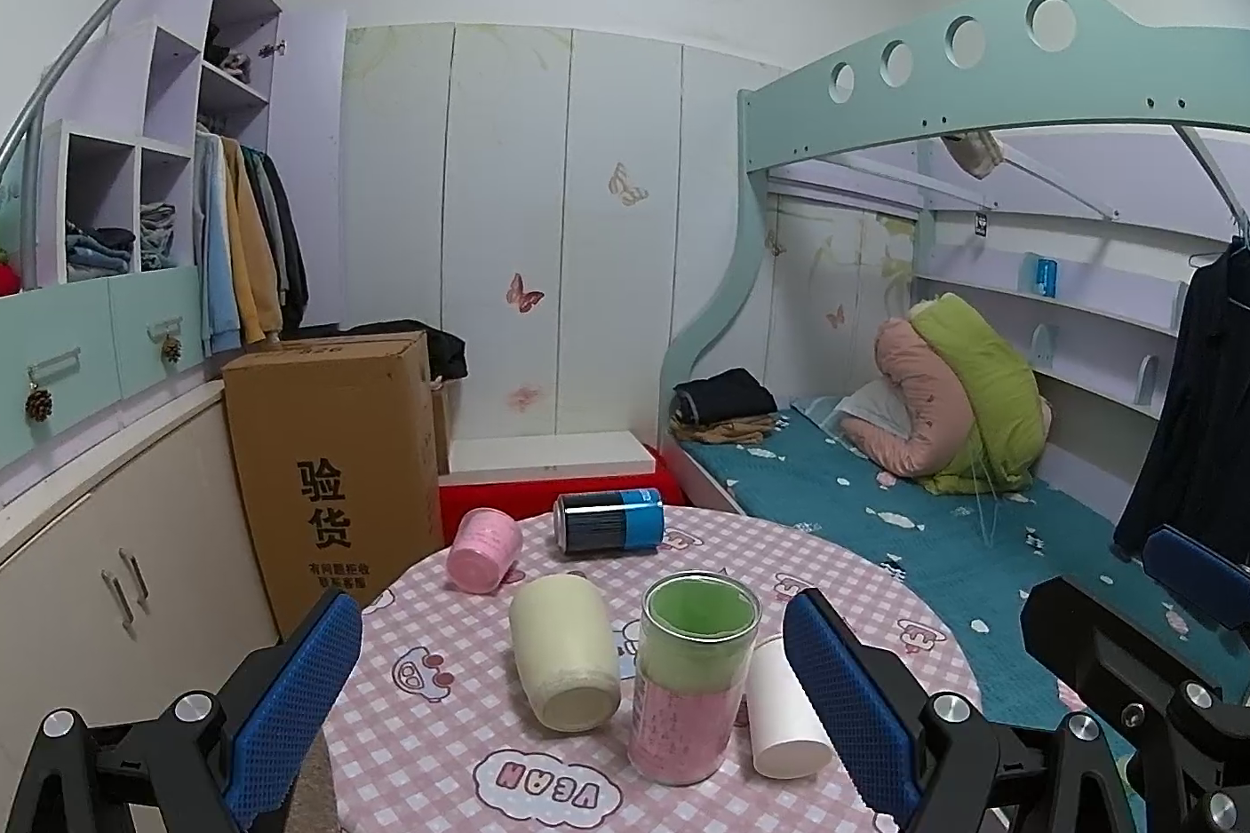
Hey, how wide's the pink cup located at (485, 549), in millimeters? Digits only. 63
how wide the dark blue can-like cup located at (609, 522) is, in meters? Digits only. 0.071
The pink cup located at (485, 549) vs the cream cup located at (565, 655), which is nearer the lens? cream cup
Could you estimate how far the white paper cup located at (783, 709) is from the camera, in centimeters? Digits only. 30.2
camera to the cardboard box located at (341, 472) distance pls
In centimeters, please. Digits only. 112.5
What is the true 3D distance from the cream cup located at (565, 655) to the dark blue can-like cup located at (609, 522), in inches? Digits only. 9.2
